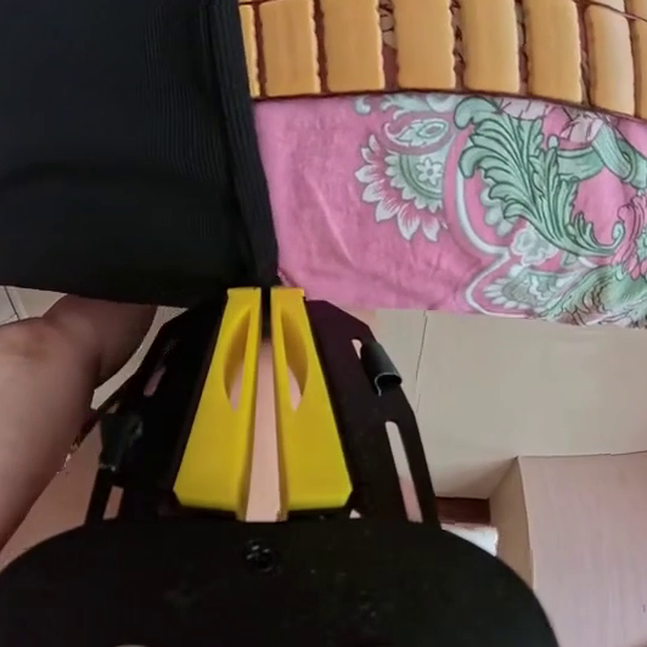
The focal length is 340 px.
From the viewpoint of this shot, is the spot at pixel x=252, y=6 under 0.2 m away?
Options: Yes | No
Yes
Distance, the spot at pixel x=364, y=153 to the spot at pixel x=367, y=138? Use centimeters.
0.6 cm
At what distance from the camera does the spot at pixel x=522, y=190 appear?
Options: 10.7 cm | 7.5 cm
10.7 cm
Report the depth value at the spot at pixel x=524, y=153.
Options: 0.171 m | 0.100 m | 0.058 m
0.100 m
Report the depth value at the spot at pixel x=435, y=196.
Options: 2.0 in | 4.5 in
4.5 in
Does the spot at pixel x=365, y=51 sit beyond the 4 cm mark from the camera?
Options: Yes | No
Yes
